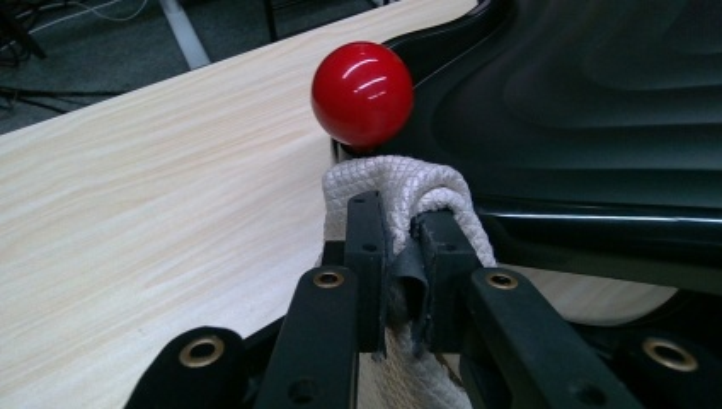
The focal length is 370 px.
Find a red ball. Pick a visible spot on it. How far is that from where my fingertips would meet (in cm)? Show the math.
Where the fingertips would meet: pixel (394, 225), depth ≈ 11.2 cm
Red ball: pixel (361, 94), depth ≈ 10.7 cm
Forward = object depth - fingertip depth = 10.7 - 11.2 = -0.5 cm
Right of the fingertips ≈ -1.0 cm
Down from the fingertips ≈ -3.8 cm
Total distance = sqrt(forward^2 + right^2 + down^2) = sqrt((-0.5)^2 + (-1.0)^2 + (-3.8)^2) = 4.0 cm
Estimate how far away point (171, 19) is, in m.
1.331
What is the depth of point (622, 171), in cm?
10.4
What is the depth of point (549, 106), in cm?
13.6
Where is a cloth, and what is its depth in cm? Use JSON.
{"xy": [401, 193], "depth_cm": 9.8}
